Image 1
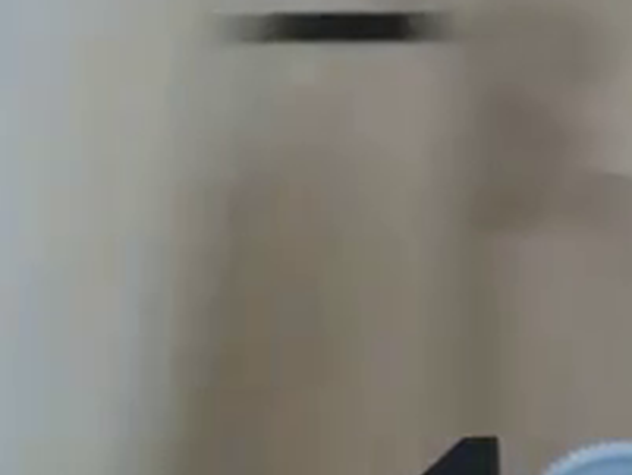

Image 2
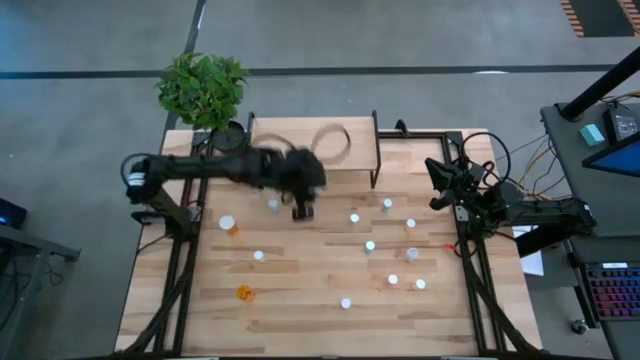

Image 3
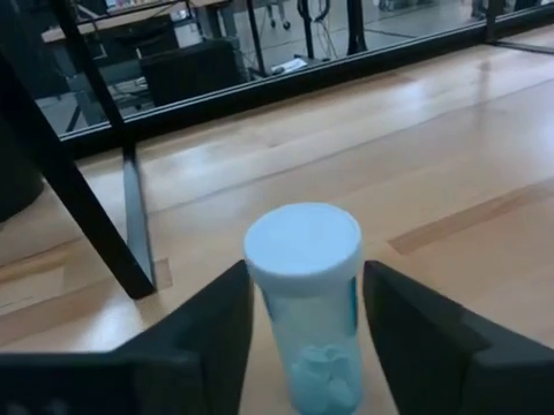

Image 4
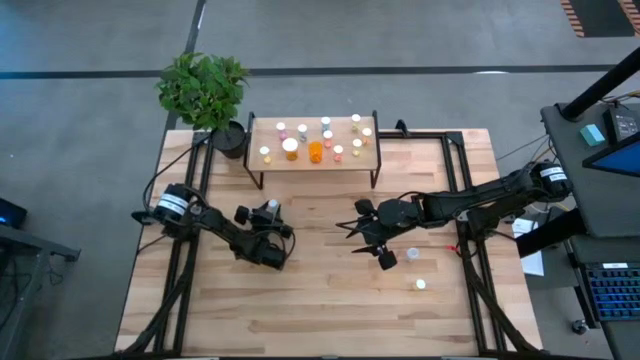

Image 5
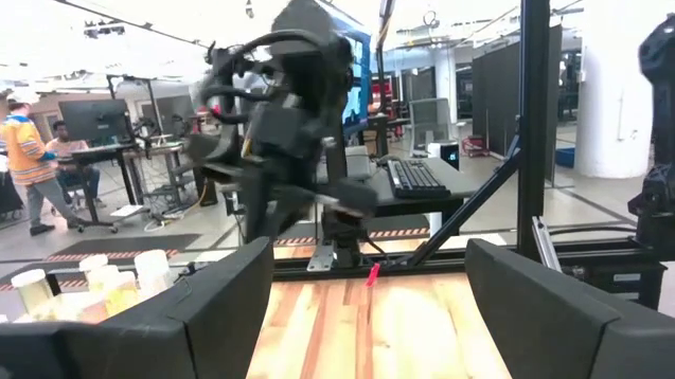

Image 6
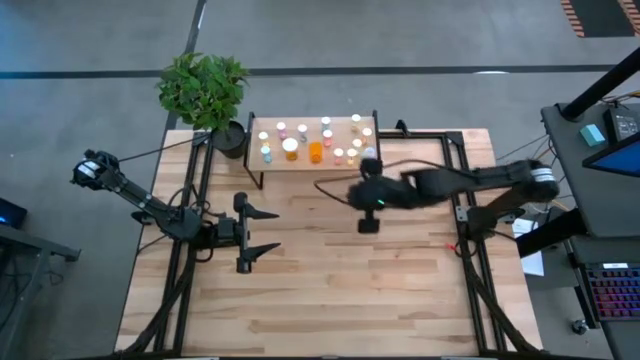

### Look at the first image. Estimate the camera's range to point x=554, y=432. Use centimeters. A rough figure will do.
33

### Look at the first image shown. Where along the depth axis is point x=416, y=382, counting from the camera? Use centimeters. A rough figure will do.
35

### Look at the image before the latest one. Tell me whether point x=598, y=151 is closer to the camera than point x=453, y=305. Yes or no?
No.

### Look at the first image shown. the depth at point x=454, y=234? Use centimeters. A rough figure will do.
37

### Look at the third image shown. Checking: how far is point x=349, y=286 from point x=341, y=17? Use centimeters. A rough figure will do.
435

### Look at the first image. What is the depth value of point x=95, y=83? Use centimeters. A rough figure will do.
25

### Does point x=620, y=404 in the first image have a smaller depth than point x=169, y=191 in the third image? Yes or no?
No.

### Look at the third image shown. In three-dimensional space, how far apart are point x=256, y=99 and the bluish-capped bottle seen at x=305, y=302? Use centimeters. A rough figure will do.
30

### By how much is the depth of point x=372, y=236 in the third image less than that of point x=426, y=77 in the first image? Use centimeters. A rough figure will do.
21

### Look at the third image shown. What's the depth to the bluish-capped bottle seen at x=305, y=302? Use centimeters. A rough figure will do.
8

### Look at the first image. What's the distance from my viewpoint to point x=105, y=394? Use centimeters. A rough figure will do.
23

